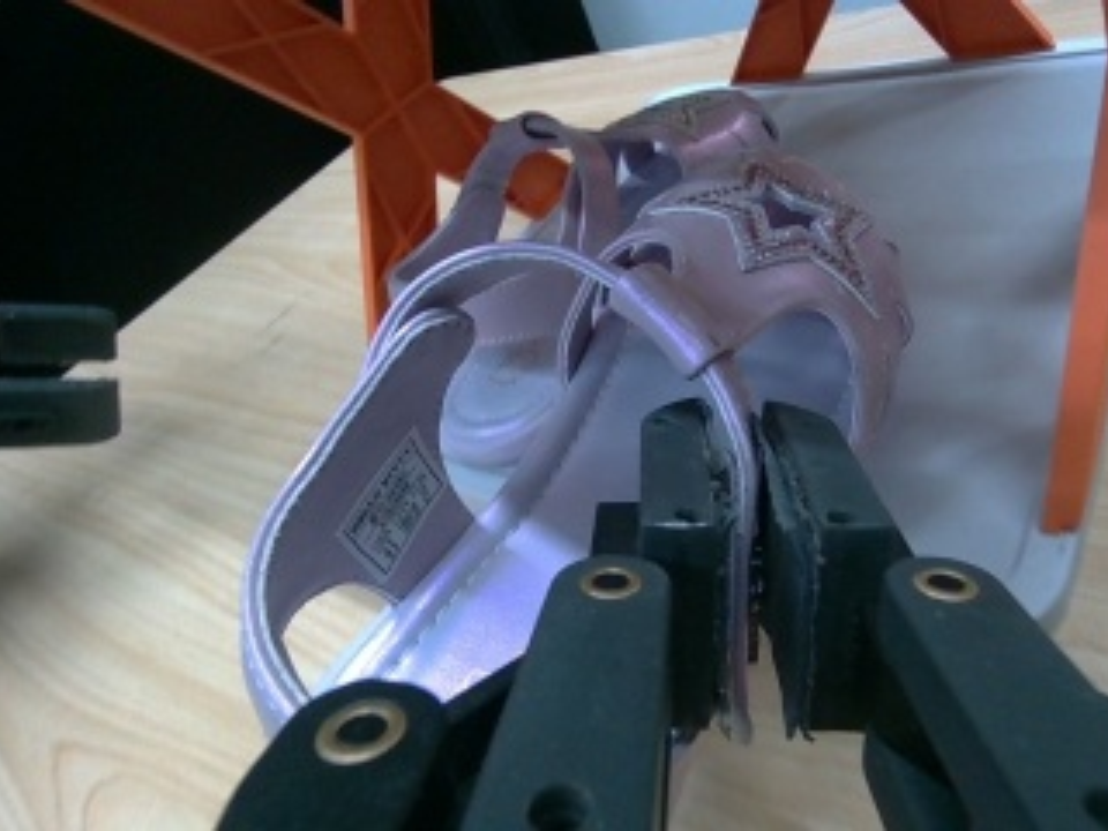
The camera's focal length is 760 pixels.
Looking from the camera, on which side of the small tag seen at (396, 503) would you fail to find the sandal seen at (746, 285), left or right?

Left

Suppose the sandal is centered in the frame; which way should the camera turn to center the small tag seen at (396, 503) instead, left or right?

Left

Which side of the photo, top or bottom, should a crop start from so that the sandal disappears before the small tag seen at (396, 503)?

Top

